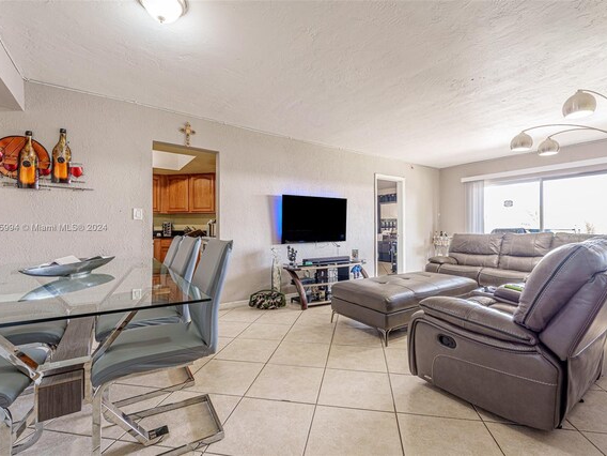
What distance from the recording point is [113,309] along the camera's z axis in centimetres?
116

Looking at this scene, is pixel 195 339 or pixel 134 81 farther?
pixel 134 81

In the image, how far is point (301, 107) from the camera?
3.22 meters

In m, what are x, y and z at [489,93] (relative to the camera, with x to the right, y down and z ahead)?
(1.90, -1.37, 2.82)

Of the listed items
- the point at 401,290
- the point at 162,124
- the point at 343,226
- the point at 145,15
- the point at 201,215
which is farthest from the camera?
the point at 201,215

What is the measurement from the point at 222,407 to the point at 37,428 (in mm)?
888

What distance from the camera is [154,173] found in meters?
5.71

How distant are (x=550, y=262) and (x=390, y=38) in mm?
1774

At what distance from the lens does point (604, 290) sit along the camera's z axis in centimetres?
119

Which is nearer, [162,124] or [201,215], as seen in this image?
[162,124]

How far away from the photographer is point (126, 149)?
3103 millimetres

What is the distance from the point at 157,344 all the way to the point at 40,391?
1.35 ft

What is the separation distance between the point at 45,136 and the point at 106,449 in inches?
108

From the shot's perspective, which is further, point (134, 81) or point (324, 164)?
point (324, 164)

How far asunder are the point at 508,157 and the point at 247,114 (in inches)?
195

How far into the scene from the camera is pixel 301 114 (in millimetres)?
3396

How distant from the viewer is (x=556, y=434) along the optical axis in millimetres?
1405

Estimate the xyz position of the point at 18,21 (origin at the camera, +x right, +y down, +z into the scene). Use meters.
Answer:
(-1.88, -1.36, 1.93)

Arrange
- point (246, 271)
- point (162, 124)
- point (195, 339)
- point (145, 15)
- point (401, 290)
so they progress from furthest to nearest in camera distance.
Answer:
point (246, 271) → point (162, 124) → point (401, 290) → point (145, 15) → point (195, 339)

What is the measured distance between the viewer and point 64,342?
53.1 inches

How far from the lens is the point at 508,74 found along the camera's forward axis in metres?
2.46

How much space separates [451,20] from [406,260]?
4.59m

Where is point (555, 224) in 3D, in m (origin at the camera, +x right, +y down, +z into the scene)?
(4.50, -0.07, 4.91)
